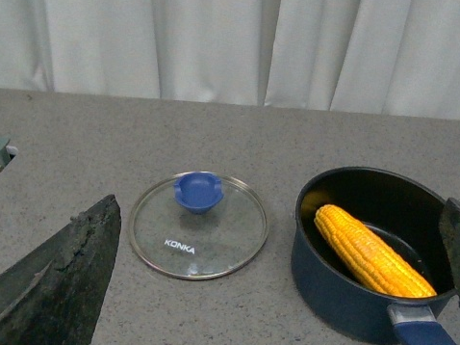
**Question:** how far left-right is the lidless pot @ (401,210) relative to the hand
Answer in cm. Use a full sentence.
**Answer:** The off-center distance of the lidless pot @ (401,210) from the gripper centerline is 17.5 cm to the right.

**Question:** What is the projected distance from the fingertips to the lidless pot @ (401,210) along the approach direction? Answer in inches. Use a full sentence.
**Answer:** Measured along the approach axis, the fingertips are short of the lidless pot @ (401,210) by 10.4 in.

